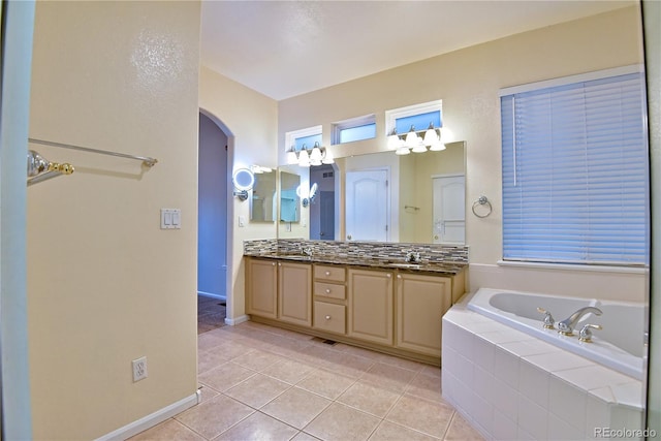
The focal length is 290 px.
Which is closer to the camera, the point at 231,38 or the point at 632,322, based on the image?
the point at 632,322

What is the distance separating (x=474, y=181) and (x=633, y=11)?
1.56 meters

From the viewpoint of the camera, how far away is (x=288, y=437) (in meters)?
1.57

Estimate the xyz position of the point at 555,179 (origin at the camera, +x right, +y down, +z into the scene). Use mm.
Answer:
(1814, -334, 2365)

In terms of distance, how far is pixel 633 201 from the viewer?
2.12 metres

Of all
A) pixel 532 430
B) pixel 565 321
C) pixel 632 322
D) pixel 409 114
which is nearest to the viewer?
pixel 532 430

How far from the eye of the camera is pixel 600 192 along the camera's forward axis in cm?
222

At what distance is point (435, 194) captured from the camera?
113 inches

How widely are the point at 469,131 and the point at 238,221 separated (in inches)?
102

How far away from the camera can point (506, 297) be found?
2.37 m

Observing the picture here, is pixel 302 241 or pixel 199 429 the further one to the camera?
pixel 302 241

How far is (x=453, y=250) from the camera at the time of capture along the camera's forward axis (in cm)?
272

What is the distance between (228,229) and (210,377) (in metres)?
1.62

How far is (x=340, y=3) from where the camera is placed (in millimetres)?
2135

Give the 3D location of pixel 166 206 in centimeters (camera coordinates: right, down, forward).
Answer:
(-97, -9, 174)

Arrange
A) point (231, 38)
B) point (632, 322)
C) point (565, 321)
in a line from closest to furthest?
point (565, 321) < point (632, 322) < point (231, 38)

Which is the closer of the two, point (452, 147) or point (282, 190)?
point (452, 147)

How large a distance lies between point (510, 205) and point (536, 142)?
55cm

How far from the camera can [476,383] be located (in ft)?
5.41

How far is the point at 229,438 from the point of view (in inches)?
61.5

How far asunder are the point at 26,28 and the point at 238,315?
11.0 feet

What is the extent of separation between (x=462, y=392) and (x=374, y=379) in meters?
0.64

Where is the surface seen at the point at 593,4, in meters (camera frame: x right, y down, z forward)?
(1.91, -1.57, 2.13)
